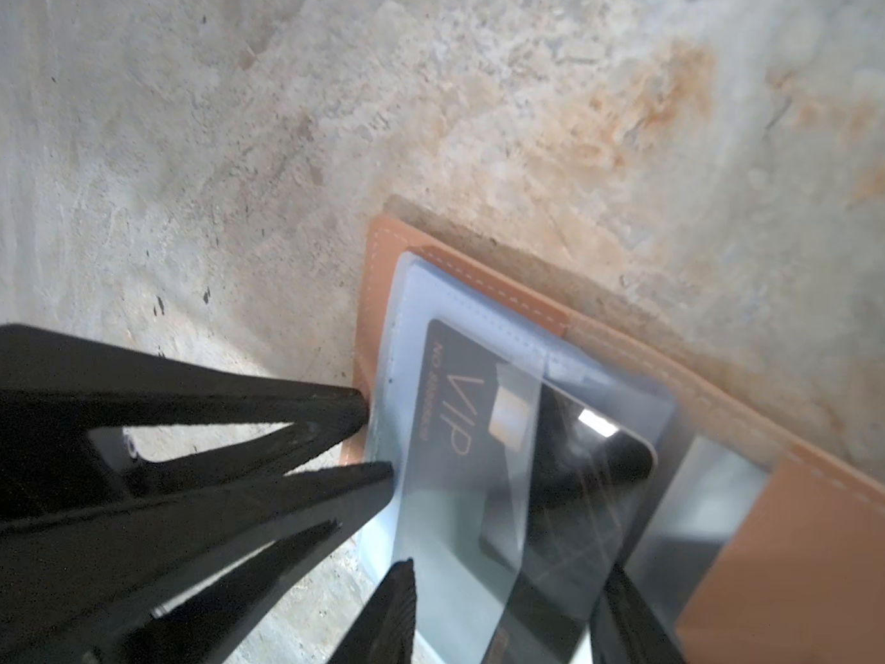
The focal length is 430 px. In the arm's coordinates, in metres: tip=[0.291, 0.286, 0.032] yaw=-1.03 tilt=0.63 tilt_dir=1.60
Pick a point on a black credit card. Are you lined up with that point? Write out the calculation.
Black credit card: pixel (461, 450)
Spot straight below the gripper: (537, 544)
Offset right in the picture: about -0.023 m
Offset up in the picture: about 0.018 m
Picture right, in the arm's axes = (cos(yaw), sin(yaw)) = (cos(-1.03), sin(-1.03)) = (0.515, -0.857)
Picture up, in the arm's axes = (-sin(yaw), cos(yaw)) = (0.857, 0.515)
Move = offset right * picture right + offset up * picture up = -0.023 * (0.515, -0.857) + 0.018 * (0.857, 0.515) = (0.004, 0.029) m
Goal = tip + move = (0.291, 0.286) + (0.004, 0.029) = (0.295, 0.315) m
Length of the move = sqrt(0.004^2 + 0.029^2) = 0.029 m
Lined up (within 0.02 m)? 0.029 >= 0.02, so no
